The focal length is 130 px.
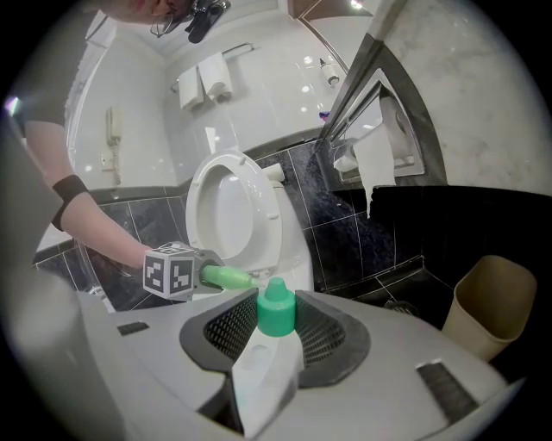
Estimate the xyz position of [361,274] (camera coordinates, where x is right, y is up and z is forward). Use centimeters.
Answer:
(49.7, -30.9, 66.3)

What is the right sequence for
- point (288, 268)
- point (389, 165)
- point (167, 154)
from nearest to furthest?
point (389, 165) → point (288, 268) → point (167, 154)

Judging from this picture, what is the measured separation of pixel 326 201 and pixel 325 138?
29.8cm

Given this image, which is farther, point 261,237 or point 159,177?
point 159,177

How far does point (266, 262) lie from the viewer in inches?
14.43

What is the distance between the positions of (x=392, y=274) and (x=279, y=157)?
94.0 centimetres

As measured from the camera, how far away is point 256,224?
35.2 cm

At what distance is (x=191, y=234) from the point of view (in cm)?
42.2

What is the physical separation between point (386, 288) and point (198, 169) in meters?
1.102

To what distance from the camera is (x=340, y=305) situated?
0.071m

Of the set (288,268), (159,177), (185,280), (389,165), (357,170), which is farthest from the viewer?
(159,177)

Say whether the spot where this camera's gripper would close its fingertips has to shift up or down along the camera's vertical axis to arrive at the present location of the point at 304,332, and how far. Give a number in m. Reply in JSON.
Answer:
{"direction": "down", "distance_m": 0.032}

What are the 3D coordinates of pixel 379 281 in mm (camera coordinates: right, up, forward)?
(614, -356, 626)

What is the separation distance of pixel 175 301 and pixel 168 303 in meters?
0.041

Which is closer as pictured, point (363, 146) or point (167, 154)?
point (363, 146)

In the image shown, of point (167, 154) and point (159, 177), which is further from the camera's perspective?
point (167, 154)

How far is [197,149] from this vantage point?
0.626 m

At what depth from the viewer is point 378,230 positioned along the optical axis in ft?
1.966

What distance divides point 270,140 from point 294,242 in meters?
0.497

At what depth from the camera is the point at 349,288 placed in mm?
682

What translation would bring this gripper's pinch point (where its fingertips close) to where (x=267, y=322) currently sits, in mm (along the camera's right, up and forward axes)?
(-1, -31, -13)

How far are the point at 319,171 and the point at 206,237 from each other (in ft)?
1.832

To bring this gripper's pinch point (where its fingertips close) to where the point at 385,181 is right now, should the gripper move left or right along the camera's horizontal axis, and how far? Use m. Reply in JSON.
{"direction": "right", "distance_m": 0.173}

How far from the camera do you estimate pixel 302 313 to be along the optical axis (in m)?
0.088

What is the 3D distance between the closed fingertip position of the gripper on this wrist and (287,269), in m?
0.315

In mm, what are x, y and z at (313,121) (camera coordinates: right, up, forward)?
(175, 492, 535)

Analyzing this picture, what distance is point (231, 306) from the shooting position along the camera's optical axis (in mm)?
72
